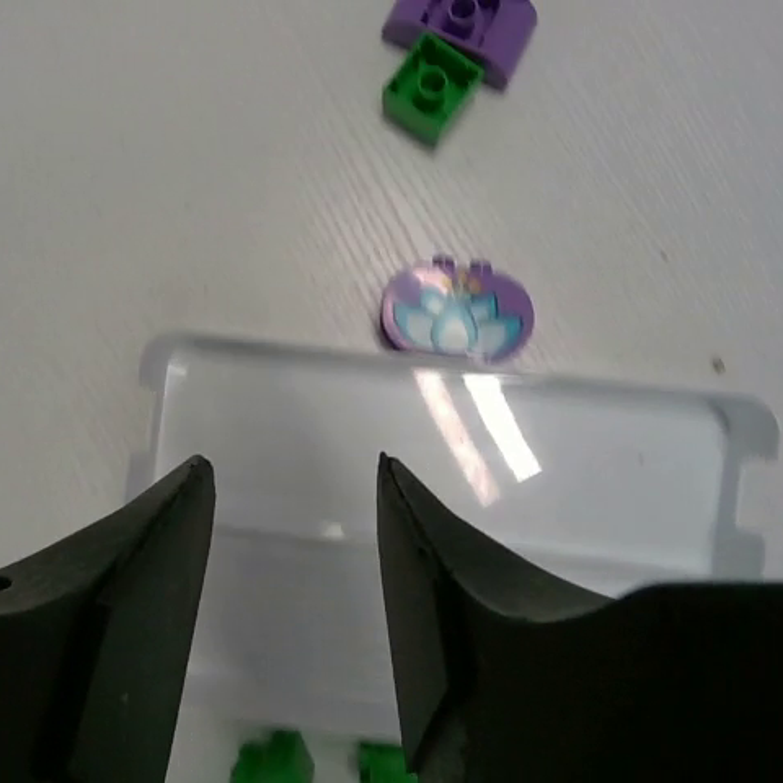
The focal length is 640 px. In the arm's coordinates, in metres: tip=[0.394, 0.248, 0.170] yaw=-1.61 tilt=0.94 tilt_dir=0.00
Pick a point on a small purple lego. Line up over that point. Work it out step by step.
Small purple lego: at (490, 31)
Spot straight below the gripper: (326, 451)
Gap right in the picture ~ 0.071 m
Gap up in the picture ~ 0.182 m
Picture right, in the arm's axes = (cos(yaw), sin(yaw)) = (cos(-1.61), sin(-1.61)) = (-0.039, -0.999)
Picture up, in the arm's axes = (-sin(yaw), cos(yaw)) = (0.999, -0.039)
Move = gap right * picture right + gap up * picture up = 0.071 * (-0.039, -0.999) + 0.182 * (0.999, -0.039) = (0.179, -0.078) m
Goal = tip + move = (0.394, 0.248) + (0.179, -0.078) = (0.573, 0.170) m
Distance to move = sqrt(0.179**2 + (-0.078)**2) = 0.195 m
Already lined up (within 0.02 m)? 0.195 >= 0.02, so no
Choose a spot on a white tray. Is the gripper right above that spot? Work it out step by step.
White tray: at (609, 482)
Spot straight below the gripper: (326, 451)
Gap right in the picture ~ 0.128 m
Gap up in the picture ~ -0.012 m
Picture right, in the arm's axes = (cos(yaw), sin(yaw)) = (cos(-1.61), sin(-1.61)) = (-0.039, -0.999)
Picture up, in the arm's axes = (-sin(yaw), cos(yaw)) = (0.999, -0.039)
Move = gap right * picture right + gap up * picture up = 0.128 * (-0.039, -0.999) + (-0.012) * (0.999, -0.039) = (-0.017, -0.127) m
Goal = tip + move = (0.394, 0.248) + (-0.017, -0.127) = (0.377, 0.121) m
Distance to move = sqrt((-0.017)**2 + (-0.127)**2) = 0.128 m
Lined up (within 0.02 m)? 0.128 >= 0.02, so no
